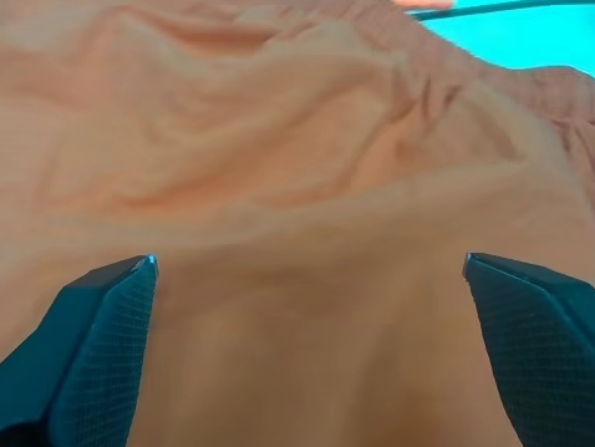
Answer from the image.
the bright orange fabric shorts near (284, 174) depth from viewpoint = 6.5 in
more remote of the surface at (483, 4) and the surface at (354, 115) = the surface at (483, 4)
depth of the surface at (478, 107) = 7.6 in
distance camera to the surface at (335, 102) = 7.4 in
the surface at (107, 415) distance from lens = 2.8 in
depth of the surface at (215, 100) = 7.0 in
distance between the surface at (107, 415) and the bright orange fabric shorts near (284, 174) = 4.2 in
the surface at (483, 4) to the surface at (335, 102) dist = 6.7 in
